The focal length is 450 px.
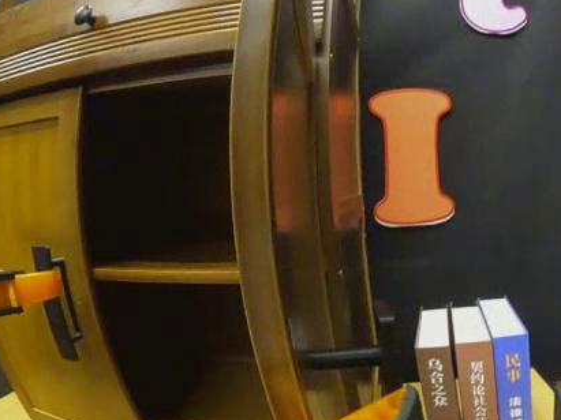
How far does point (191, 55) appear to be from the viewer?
0.422 metres

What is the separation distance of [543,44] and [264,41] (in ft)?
3.269

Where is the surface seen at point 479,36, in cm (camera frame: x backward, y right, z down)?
(-86.7, 43.5, -46.9)

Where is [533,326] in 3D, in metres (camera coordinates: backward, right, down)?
(-0.856, 0.559, 0.325)

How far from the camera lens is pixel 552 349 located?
835 millimetres

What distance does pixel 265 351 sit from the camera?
0.125 m

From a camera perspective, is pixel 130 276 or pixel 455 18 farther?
pixel 455 18

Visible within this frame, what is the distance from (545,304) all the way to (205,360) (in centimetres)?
79.4

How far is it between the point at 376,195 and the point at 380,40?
41.9cm

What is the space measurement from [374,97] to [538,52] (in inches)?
16.22

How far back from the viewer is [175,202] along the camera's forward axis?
887 millimetres

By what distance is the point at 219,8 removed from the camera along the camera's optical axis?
415mm

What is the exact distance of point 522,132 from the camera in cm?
84.7

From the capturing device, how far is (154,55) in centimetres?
43.2

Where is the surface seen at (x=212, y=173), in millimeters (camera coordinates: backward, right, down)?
(-860, -138, -76)

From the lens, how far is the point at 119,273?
0.487 m

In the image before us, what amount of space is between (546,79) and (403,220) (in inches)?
19.93

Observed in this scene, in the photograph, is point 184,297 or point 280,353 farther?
point 184,297

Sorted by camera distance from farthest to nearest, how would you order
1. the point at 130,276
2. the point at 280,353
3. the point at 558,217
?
the point at 558,217, the point at 130,276, the point at 280,353

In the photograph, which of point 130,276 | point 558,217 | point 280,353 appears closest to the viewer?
point 280,353

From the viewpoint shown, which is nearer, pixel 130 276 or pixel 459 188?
pixel 130 276

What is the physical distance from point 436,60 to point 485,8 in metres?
0.198

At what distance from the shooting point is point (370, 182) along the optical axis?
3.208ft
